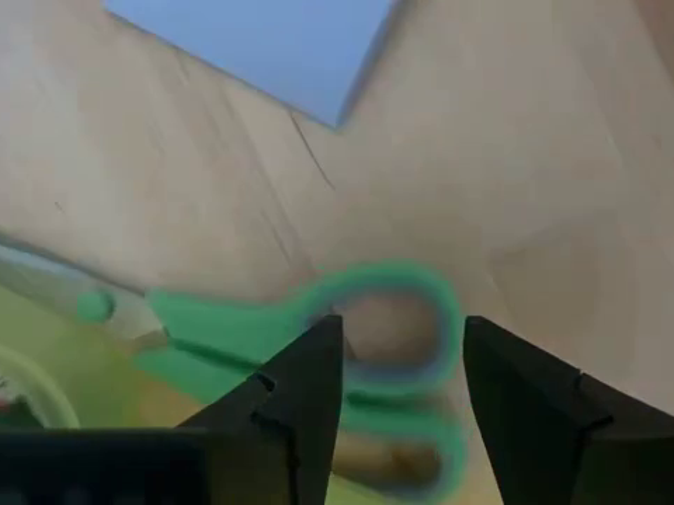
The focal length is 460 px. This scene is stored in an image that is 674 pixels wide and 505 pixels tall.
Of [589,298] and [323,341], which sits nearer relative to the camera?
[323,341]

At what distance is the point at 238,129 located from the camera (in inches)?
5.32

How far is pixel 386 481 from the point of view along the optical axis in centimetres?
13.7

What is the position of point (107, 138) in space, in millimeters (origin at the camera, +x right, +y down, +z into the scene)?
(-68, -34, 140)

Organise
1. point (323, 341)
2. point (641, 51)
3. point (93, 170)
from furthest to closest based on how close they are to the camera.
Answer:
point (93, 170)
point (641, 51)
point (323, 341)

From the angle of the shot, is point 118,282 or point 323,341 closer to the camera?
point 323,341

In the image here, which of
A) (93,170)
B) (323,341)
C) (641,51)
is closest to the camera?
(323,341)

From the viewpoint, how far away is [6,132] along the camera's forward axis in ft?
0.472

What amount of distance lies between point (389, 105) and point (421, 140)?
14mm

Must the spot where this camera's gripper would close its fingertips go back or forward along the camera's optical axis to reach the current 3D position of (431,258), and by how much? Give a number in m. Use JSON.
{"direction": "forward", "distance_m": 0.023}

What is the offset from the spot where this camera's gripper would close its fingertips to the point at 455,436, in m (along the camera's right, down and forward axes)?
(0.018, 0.035, 0.025)

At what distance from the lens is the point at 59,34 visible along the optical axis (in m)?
0.140

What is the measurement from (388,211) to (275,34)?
0.189 feet

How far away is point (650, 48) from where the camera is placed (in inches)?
4.74

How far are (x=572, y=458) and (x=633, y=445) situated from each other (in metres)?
0.013

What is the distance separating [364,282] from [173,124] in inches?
2.88

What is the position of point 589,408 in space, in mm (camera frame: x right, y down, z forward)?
(35, 22, 61)

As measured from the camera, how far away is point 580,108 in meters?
0.124

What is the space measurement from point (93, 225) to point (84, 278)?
17 millimetres

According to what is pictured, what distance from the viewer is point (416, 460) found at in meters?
0.135

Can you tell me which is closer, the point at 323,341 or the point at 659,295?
the point at 323,341

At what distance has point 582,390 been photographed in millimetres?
67

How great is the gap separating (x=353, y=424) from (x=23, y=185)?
124 mm

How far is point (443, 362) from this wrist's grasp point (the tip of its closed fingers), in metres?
0.030

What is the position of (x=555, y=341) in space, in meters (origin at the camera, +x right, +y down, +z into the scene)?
(0.064, 0.026, 0.128)

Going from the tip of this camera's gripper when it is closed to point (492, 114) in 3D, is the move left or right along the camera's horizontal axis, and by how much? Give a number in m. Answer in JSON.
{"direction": "right", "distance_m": 0.026}

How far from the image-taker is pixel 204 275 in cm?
13.9
